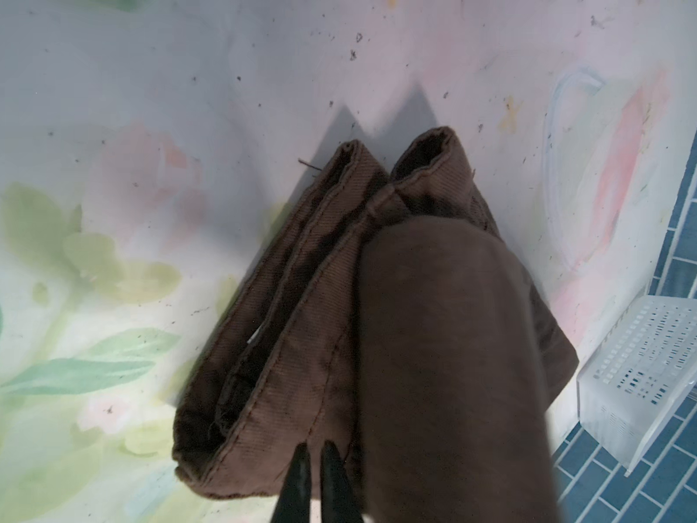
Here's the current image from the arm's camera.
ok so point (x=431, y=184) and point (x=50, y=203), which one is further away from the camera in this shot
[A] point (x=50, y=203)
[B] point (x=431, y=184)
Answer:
B
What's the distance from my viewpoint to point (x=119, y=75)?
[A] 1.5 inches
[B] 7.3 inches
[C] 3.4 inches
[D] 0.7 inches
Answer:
C
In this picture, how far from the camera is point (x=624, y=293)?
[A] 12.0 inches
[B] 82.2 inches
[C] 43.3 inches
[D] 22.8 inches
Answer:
D
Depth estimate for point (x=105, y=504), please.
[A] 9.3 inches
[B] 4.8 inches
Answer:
B
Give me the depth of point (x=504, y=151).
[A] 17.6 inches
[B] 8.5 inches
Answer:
B
